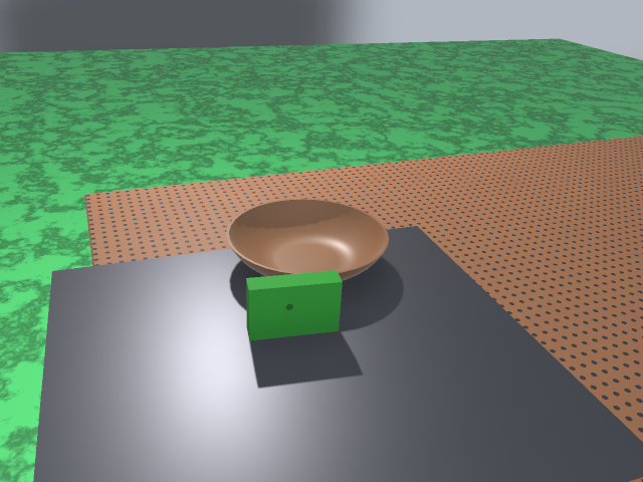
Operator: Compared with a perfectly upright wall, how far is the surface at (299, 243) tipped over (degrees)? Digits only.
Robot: 88
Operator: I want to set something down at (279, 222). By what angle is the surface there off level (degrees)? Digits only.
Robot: 41
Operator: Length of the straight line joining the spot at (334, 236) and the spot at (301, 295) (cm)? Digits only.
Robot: 19.0
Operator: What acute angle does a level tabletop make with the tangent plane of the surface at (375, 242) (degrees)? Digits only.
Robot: 50
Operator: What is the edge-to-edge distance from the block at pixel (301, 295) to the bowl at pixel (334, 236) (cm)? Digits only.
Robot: 1.9
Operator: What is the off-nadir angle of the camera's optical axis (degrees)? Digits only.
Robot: 61
